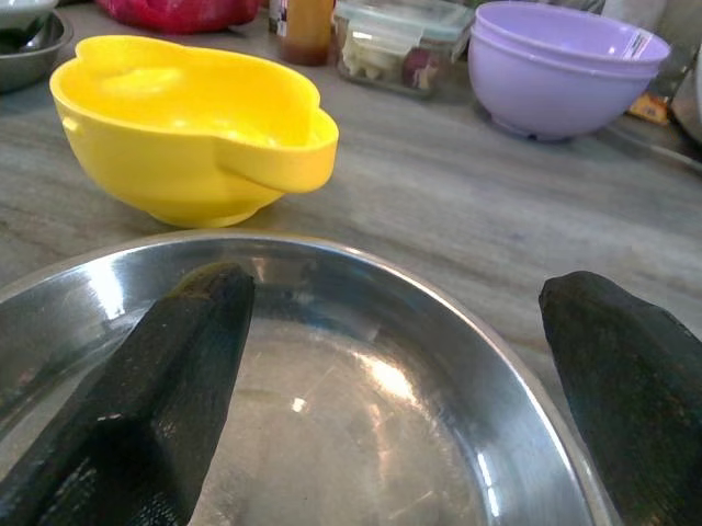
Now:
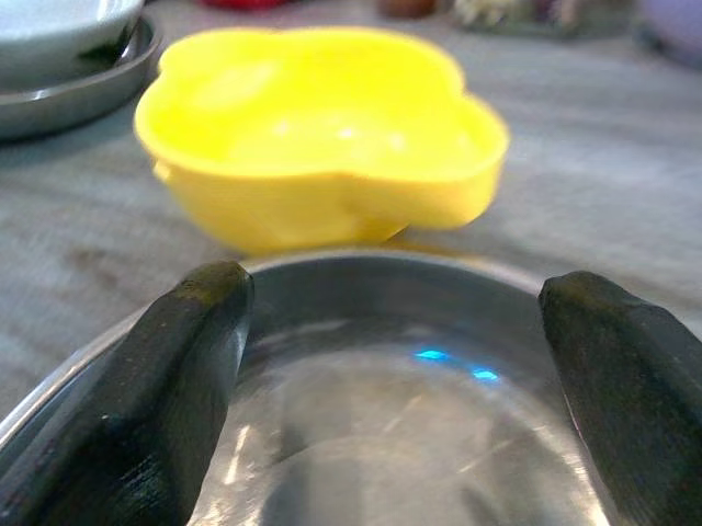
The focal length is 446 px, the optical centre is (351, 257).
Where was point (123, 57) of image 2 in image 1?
[29, 46]
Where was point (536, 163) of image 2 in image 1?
[384, 178]
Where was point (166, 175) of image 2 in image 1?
[73, 128]
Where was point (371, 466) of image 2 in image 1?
hidden
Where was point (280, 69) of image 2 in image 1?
[182, 74]
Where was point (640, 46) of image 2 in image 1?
[474, 113]
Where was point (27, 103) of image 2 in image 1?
out of view
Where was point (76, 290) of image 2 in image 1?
out of view
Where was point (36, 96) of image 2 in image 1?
out of view
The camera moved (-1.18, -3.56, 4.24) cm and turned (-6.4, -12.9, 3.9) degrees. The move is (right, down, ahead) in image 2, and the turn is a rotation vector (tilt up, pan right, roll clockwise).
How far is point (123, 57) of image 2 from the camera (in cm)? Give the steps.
Match in image 1: (29, 46)
Lens distortion: small
With the camera's turn undone = (29, 46) rotated by (6.4, 12.9, -3.9) degrees = (137, 32)
Shift in y = 32 - 57 = -25 px
Pixels from centre = 32 - 257 = -225 px
Depth = (focal length * move down - pixels from centre * move ahead) / shift = (446 * (-3.56) - (-225) * 4.24) / (-25) = (-1587.76 - (-954)) / (-25) = -633.76 / (-25) = 25.4 cm
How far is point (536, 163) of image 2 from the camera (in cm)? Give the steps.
Match in image 1: (384, 178)
Lens distortion: small
With the camera's turn undone = (384, 178) rotated by (6.4, 12.9, -3.9) degrees = (483, 115)
Shift in x = 483 - 536 = -53 px
Pixels from centre = 483 - 351 = 132 px
Depth = (focal length * move right - pixels from centre * move ahead) / shift = (446 * (-1.18) - 132 * 4.24) / (-53) = (-526.28 - 559.68) / (-53) = -1085.96 / (-53) = 20.5 cm
